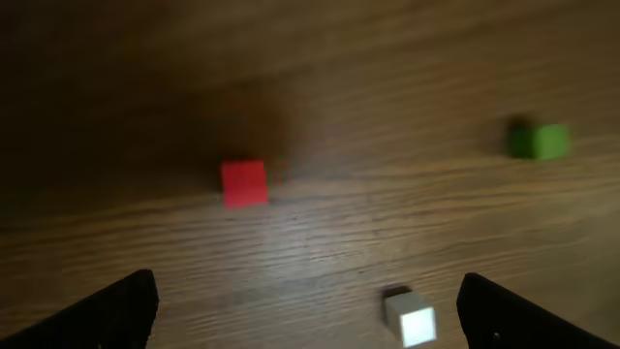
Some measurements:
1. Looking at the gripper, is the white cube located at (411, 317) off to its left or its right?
right
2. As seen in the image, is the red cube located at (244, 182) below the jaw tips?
no
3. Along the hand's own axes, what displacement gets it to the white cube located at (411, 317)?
right 0.073 m, down 0.121 m, forward 0.092 m
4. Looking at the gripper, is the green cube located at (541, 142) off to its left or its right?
right
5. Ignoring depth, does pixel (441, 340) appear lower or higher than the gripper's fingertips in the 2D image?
lower
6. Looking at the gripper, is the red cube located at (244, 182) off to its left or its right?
left
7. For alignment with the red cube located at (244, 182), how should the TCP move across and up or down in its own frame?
left 0.047 m, down 0.024 m
